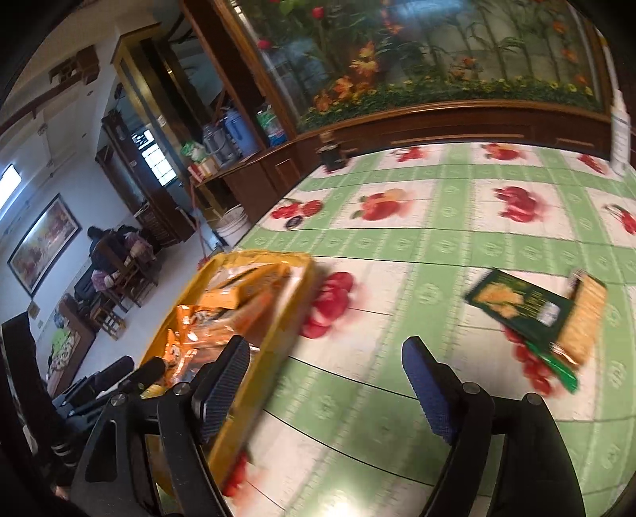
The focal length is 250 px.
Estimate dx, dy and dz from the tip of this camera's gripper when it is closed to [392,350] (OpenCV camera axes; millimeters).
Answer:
(55, 27, 60)

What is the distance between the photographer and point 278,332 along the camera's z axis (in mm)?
210

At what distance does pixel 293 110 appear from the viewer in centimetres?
120.3

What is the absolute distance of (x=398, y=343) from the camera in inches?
7.58

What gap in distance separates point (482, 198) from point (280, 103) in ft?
4.342

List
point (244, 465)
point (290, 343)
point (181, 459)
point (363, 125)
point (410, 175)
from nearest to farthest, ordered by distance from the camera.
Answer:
point (181, 459) → point (244, 465) → point (290, 343) → point (410, 175) → point (363, 125)

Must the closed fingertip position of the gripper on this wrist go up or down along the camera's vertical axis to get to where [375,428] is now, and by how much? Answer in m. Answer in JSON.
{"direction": "down", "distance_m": 0.075}

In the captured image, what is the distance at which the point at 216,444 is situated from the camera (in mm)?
145

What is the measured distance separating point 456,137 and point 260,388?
117.5 centimetres

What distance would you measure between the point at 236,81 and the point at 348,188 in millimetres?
1371

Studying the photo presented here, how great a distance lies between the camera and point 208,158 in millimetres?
1596

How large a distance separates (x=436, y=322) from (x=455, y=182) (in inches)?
9.77

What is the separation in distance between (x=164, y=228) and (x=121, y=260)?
1.114 meters

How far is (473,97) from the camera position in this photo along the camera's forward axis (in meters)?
0.719

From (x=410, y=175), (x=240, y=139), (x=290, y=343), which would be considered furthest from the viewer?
(x=240, y=139)

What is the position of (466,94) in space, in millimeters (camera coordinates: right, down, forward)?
(633, -804, 733)

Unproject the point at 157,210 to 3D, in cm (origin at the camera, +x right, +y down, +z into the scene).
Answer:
(-253.1, -96.5, 298.8)

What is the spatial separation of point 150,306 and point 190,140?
1.909 meters

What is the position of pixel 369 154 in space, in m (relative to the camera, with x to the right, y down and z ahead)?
(0.108, -0.286, 0.530)

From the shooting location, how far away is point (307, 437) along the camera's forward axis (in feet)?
0.530

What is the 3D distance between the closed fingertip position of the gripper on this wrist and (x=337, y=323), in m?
0.105

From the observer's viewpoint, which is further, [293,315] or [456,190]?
[456,190]

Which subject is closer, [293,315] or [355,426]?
[355,426]

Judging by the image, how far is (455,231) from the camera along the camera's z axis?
25.1cm

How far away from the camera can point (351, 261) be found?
289 mm

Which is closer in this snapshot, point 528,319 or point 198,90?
point 528,319

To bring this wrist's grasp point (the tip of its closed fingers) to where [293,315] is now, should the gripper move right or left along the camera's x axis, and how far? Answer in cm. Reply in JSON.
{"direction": "left", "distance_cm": 3.0}
